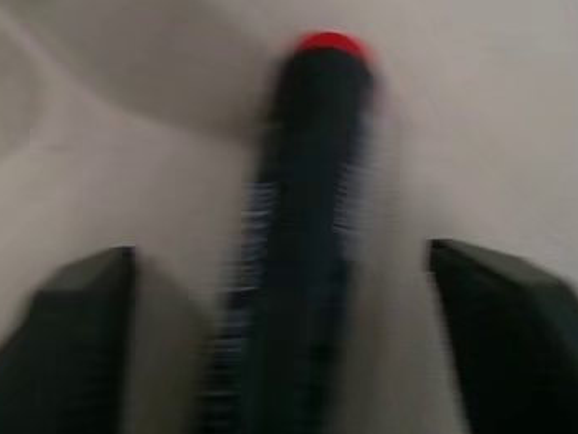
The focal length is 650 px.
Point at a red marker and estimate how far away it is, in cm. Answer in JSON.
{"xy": [289, 243], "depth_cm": 9.3}
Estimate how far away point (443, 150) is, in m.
0.11
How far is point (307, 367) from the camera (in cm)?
8.5
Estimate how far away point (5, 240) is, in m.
0.10
